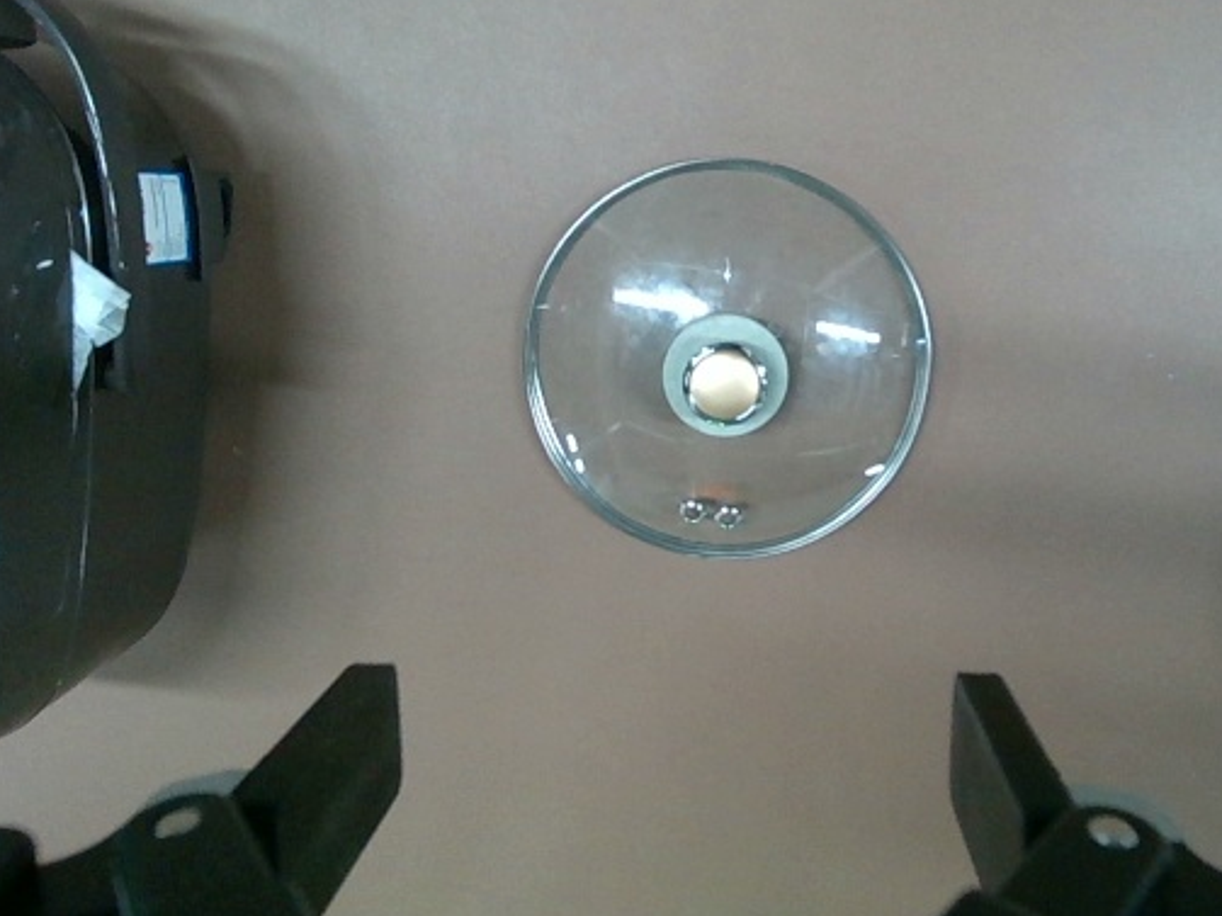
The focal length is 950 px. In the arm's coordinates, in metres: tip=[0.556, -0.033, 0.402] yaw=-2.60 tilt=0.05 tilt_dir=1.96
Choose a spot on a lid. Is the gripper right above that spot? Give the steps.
Lid: pixel (732, 346)
Where the gripper would land: (722, 397)
Offset right in the image: about 0.006 m
Offset up in the image: about 0.028 m
Image right, in the arm's axes = (cos(yaw), sin(yaw)) = (cos(-2.60), sin(-2.60)) = (-0.857, -0.516)
Image up, in the arm's axes = (-sin(yaw), cos(yaw)) = (0.516, -0.857)
Move = offset right * image right + offset up * image up = 0.006 * (-0.857, -0.516) + 0.028 * (0.516, -0.857) = (0.009, -0.027) m
Goal = tip + move = (0.556, -0.033) + (0.009, -0.027) = (0.565, -0.060) m
Length of the move = sqrt(0.009^2 + (-0.027)^2) = 0.028 m
Lined up (within 0.02 m)? 0.028 >= 0.02, so no
